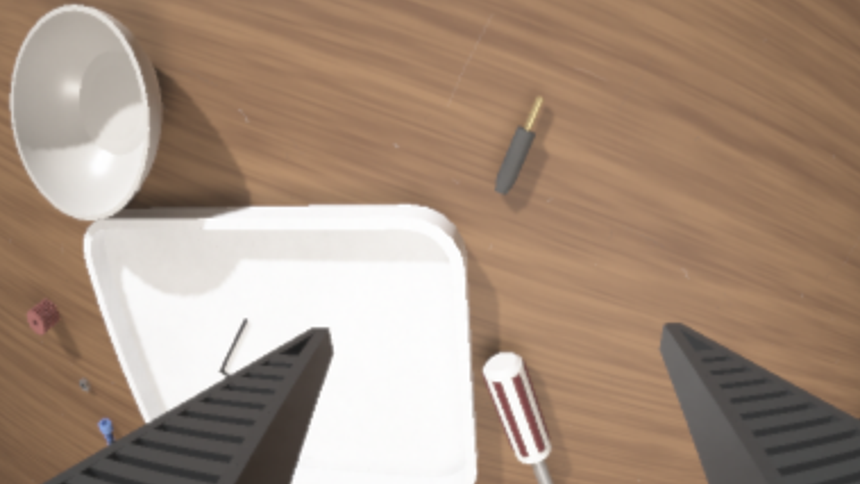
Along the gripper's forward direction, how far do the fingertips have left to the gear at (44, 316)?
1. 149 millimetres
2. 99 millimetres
1

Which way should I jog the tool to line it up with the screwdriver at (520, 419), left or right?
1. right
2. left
1

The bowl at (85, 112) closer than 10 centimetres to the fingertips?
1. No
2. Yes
1

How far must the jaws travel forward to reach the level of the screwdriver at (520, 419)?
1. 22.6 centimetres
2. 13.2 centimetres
2

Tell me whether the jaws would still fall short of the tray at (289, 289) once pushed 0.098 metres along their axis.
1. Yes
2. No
1

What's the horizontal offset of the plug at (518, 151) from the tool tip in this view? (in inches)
0.5 inches to the right

